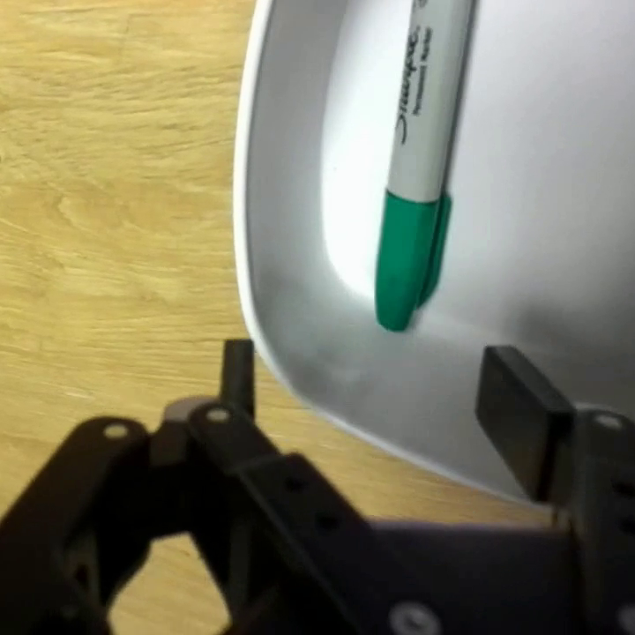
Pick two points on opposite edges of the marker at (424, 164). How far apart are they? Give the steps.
True span ≈ 1.9 cm
Opposite edges: (389, 160), (448, 167)
Span in the image = √((448 − 389)² + (167 − 160)²) = 59 px
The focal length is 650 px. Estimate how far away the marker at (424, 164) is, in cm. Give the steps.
Depth = focal length × true span ÷ span in the image = 650 × 1.9 ÷ 59 = 20.9 cm
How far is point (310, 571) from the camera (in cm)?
7.8
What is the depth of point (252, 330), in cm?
20.1
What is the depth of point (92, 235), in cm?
30.4
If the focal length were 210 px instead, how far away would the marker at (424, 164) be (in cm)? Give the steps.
Depth = focal length × true span ÷ span in the image = 210 × 1.9 ÷ 59 = 6.8 cm
